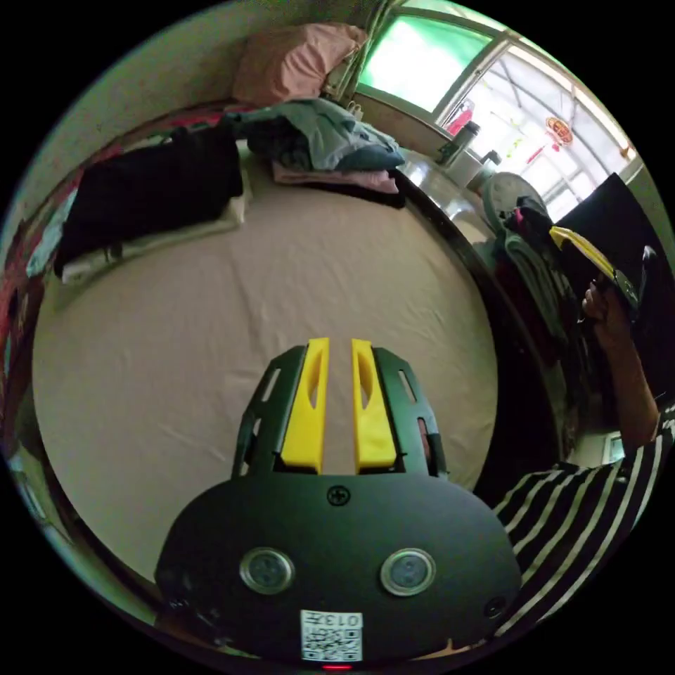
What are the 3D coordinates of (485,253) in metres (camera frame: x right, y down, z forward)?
(0.370, -0.230, 0.398)

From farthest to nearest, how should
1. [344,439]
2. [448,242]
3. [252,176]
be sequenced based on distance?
[448,242] > [252,176] > [344,439]

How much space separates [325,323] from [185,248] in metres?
0.24

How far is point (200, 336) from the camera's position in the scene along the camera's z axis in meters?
0.19

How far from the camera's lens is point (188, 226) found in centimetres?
20.7

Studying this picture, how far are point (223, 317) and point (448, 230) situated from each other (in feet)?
1.68

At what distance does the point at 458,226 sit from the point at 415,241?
6.16 inches

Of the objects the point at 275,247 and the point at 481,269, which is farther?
the point at 481,269

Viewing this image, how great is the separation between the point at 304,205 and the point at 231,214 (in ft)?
0.44

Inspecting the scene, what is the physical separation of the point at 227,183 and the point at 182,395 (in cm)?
29.2

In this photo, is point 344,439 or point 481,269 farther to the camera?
point 481,269

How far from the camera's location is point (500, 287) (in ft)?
1.22

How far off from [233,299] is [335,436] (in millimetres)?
203

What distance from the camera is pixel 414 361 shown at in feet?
0.90

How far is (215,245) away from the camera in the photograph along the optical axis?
0.760ft

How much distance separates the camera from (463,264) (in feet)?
1.37

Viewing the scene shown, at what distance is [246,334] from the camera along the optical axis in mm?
212

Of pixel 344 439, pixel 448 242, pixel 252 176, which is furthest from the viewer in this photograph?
pixel 448 242

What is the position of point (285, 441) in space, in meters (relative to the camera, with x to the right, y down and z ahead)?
(-0.021, 0.036, 0.066)

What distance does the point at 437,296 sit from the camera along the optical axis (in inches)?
13.35

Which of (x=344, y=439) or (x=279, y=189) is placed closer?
(x=344, y=439)

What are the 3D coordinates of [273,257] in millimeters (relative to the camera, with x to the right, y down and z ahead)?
(-96, -120, 254)

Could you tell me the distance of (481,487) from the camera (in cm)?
25.5
